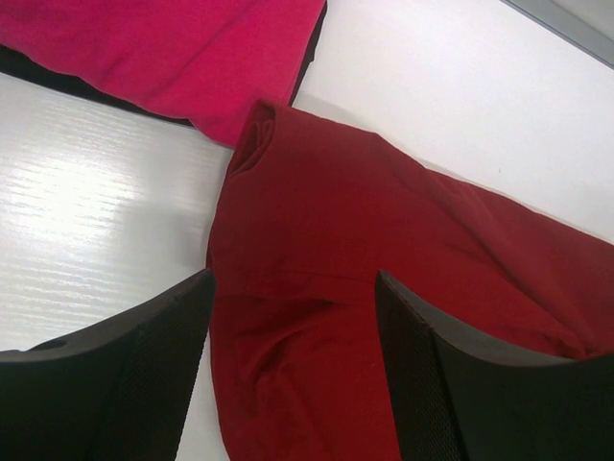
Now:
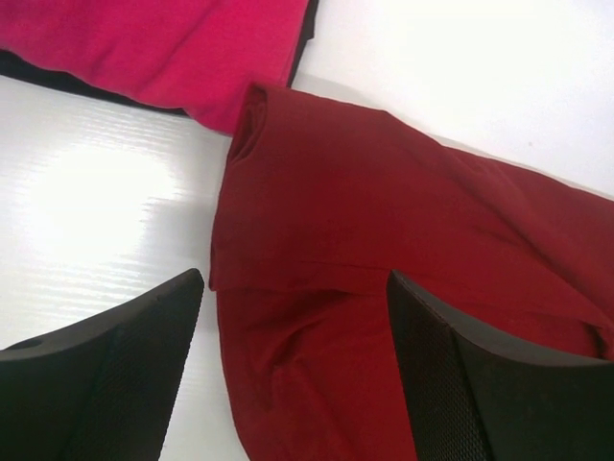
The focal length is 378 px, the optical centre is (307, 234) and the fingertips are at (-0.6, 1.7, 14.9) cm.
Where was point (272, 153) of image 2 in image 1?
[273, 167]
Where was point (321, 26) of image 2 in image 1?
[322, 50]
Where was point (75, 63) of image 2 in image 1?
[87, 69]
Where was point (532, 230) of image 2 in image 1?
[500, 250]
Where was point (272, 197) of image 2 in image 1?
[269, 208]
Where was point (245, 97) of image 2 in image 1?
[250, 113]
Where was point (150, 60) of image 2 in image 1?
[161, 71]
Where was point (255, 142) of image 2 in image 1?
[260, 156]
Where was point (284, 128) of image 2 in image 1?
[287, 145]
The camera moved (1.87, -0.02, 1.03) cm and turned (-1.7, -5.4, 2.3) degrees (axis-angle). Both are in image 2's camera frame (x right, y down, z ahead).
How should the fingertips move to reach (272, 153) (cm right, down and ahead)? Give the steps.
Match in image 1: (273, 167)
Lens distortion: small
Corrected for the turn = (273, 167) rotated by (1.7, 5.4, -2.3) degrees = (306, 156)
Parallax in x = 306 - 272 = 34 px
Pixels from centre = 306 - 307 = -1 px
Depth = (focal length × move right - pixels from centre × move ahead) / parallax = (378 × 1.87 - (-1) × 1.03) / 34 = (706.86 - (-1.03)) / 34 = 707.89 / 34 = 20.8 cm
Right of the camera = (x - centre x) × depth / focal length = (272 - 307) × 20.8 / 378 = -1.9 cm
Down from the camera = (y - centre y) × depth / focal length = (153 - 234) × 20.8 / 378 = -4.5 cm
From the fingertips = (right, down, depth) - fingertips = (-1.9, -4.5, 20.8) - (-0.6, 1.7, 14.9) = (-1.3, -6.2, 5.9) cm
If I closed now, would that point be between the fingertips? no
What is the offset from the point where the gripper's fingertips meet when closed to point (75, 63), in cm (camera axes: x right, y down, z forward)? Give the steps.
Match in image 1: (87, 69)
Lens distortion: small
Corrected for the turn = (87, 69) rotated by (1.7, 5.4, -2.3) degrees = (124, 72)
Parallax in x = 124 - 75 = 49 px
Pixels from centre = 124 - 307 = -183 px
Depth = (focal length × move right - pixels from centre × move ahead) / parallax = (378 × 1.87 - (-183) × 1.03) / 49 = (706.86 - (-188.49)) / 49 = 895.35 / 49 = 18.3 cm
Right of the camera ≈ -11.4 cm
Down from the camera ≈ -8.4 cm
From the fingertips = (right, down, depth) - fingertips = (-11.4, -8.4, 18.3) - (-0.6, 1.7, 14.9) = (-10.8, -10.1, 3.4) cm
If I closed now, would that point be between the fingertips? no
